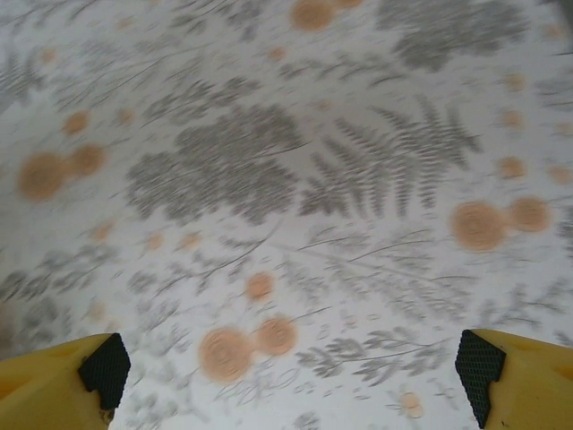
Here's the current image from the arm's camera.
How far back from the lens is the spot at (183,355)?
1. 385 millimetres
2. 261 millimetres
2
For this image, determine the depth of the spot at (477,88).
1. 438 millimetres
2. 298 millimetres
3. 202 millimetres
2
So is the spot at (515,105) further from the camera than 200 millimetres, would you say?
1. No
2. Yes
2
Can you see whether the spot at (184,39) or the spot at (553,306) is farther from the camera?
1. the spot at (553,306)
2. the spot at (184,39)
2
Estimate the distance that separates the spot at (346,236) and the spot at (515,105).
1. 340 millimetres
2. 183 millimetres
2
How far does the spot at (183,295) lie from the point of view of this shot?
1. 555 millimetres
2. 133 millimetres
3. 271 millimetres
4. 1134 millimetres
3
